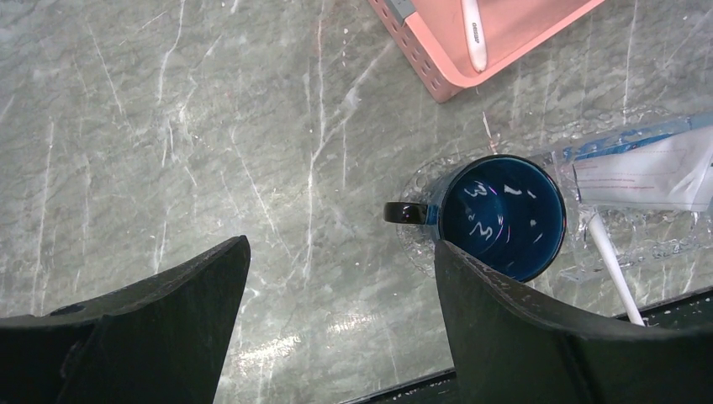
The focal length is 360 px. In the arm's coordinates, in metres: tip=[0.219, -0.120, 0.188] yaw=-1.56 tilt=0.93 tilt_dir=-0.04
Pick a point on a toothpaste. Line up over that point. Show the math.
Toothpaste: at (647, 168)
Where the gripper would land: (335, 230)
Offset right in the image ≈ 0.172 m
Offset up in the image ≈ 0.041 m
Image right, in the arm's axes = (cos(yaw), sin(yaw)) = (cos(-1.56), sin(-1.56)) = (0.011, -1.000)
Image up, in the arm's axes = (-sin(yaw), cos(yaw)) = (1.000, 0.011)
Move = offset right · image right + offset up · image up = 0.172 · (0.011, -1.000) + 0.041 · (1.000, 0.011) = (0.043, -0.172) m
Target = tip + move = (0.219, -0.120) + (0.043, -0.172) = (0.262, -0.292) m
Length of the move = √(0.043² + (-0.172)²) = 0.177 m
Lined up before moving (within 0.02 m)? 0.177 ≥ 0.02, so no
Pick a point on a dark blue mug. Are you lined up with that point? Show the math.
Dark blue mug: at (503, 215)
Where the gripper would land: (335, 230)
Offset right in the image ≈ 0.139 m
Offset up in the image ≈ 0.015 m
Image right, in the arm's axes = (cos(yaw), sin(yaw)) = (cos(-1.56), sin(-1.56)) = (0.011, -1.000)
Image up, in the arm's axes = (-sin(yaw), cos(yaw)) = (1.000, 0.011)
Move = offset right · image right + offset up · image up = 0.139 · (0.011, -1.000) + 0.015 · (1.000, 0.011) = (0.017, -0.139) m
Target = tip + move = (0.219, -0.120) + (0.017, -0.139) = (0.236, -0.259) m
Length of the move = √(0.017² + (-0.139)²) = 0.140 m
Lined up (within 0.02 m)? 0.140 ≥ 0.02, so no
